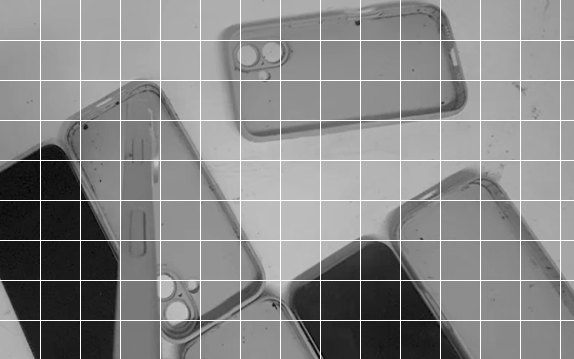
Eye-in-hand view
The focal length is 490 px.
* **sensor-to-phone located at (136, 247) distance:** 4.0 inches
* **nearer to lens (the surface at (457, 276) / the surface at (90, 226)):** The surface at (90, 226)
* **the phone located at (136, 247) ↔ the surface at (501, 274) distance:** 11.9 inches
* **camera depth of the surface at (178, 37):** 13.4 inches
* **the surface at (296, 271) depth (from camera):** 13.1 inches
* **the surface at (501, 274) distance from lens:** 14.1 inches
